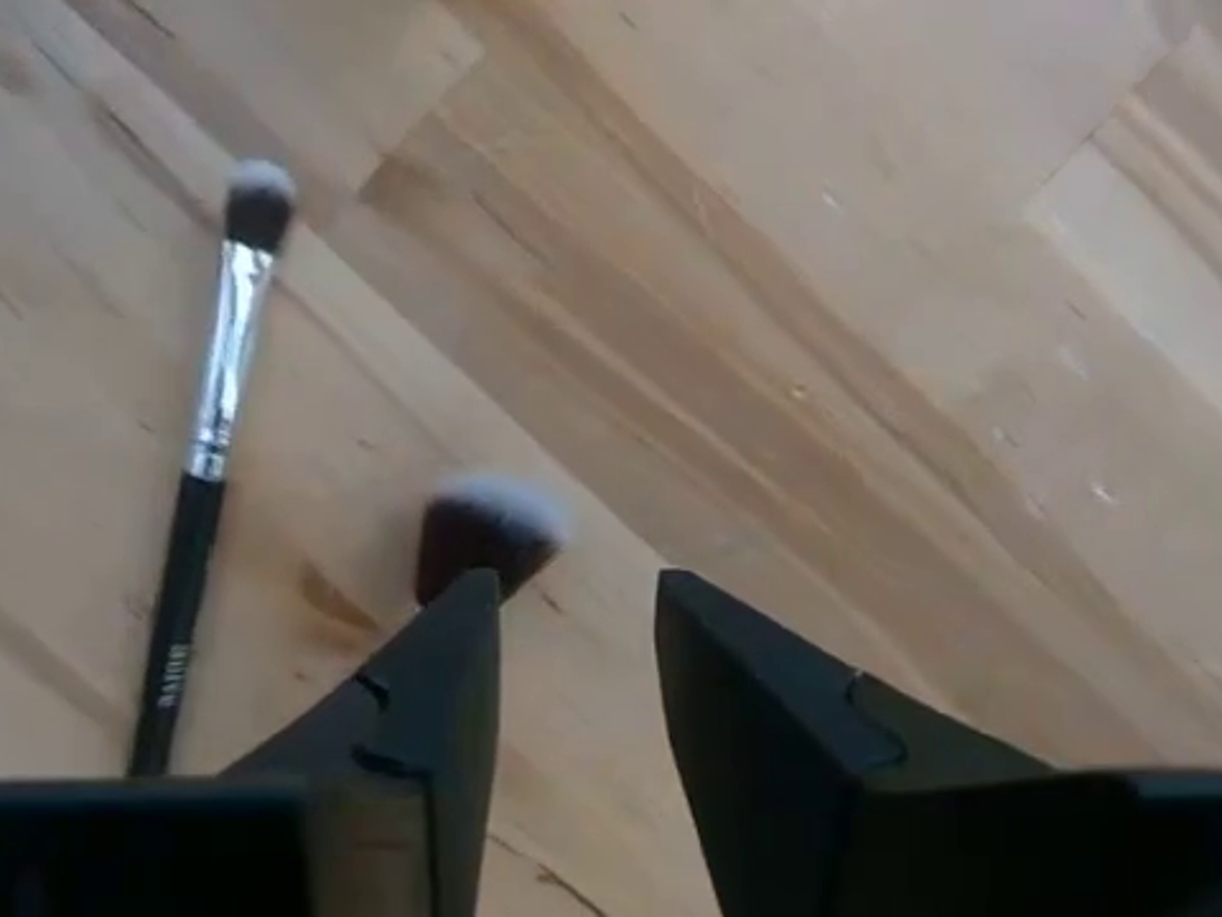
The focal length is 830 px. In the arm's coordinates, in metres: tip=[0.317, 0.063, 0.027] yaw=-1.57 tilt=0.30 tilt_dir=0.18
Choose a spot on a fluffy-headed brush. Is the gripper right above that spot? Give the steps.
Fluffy-headed brush: pixel (495, 531)
Spot straight below the gripper: (580, 549)
Error right in the image ≈ -0.016 m
Error up in the image ≈ 0.004 m
Image right, in the arm's axes = (cos(yaw), sin(yaw)) = (cos(-1.57), sin(-1.57)) = (0.001, -1.000)
Image up, in the arm's axes = (-sin(yaw), cos(yaw)) = (1.000, 0.001)
Move = error right × image right + error up × image up = -0.016 × (0.001, -1.000) + 0.004 × (1.000, 0.001) = (0.004, 0.016) m
New position = tip + move = (0.317, 0.063) + (0.004, 0.016) = (0.321, 0.079) m
Distance to move = √(0.004² + 0.016²) = 0.016 m
Lined up (within 0.02 m)? 0.016 < 0.02, so yes
